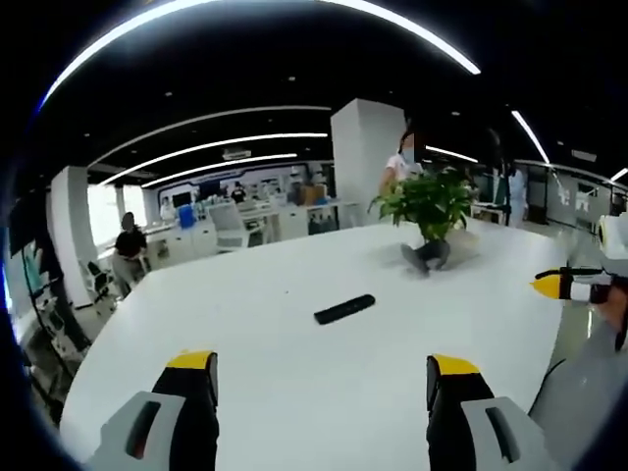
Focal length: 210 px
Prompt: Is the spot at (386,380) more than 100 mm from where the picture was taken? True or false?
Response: True

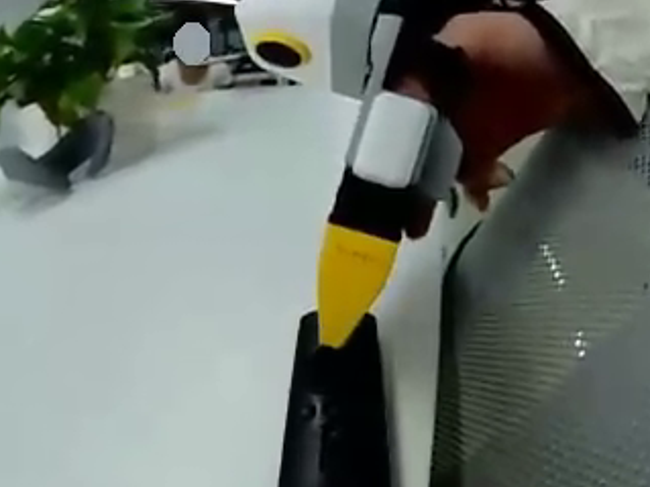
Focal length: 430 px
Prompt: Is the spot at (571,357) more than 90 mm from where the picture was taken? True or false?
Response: True

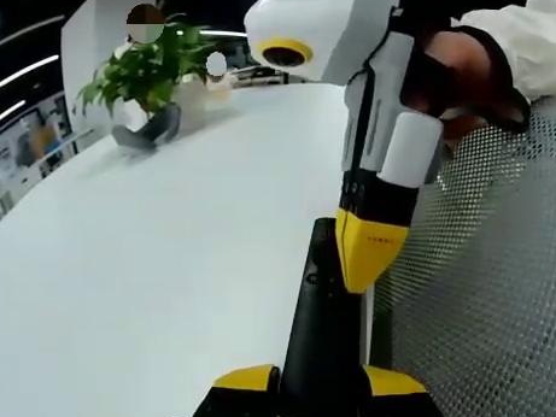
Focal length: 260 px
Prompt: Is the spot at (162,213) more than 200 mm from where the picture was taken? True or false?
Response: True

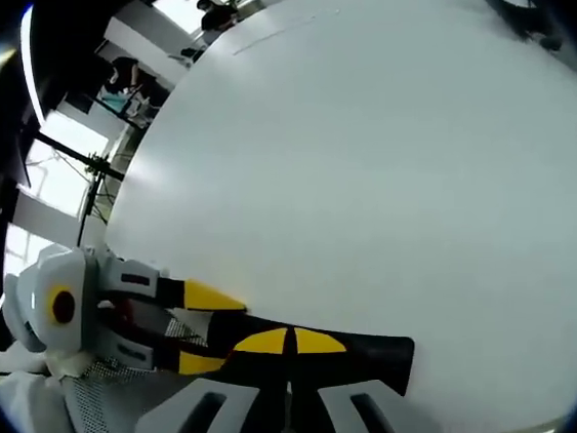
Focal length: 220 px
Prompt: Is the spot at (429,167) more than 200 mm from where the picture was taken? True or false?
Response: False

